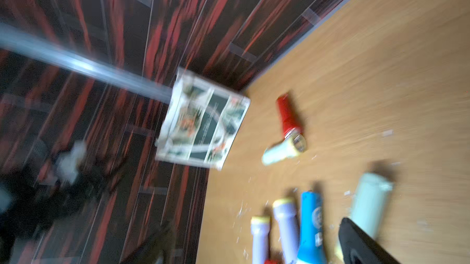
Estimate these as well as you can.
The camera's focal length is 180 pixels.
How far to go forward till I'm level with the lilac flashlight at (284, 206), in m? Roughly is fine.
0.20 metres.
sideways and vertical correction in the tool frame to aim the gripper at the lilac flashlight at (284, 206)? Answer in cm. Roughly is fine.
It's 7 centimetres right and 20 centimetres down.
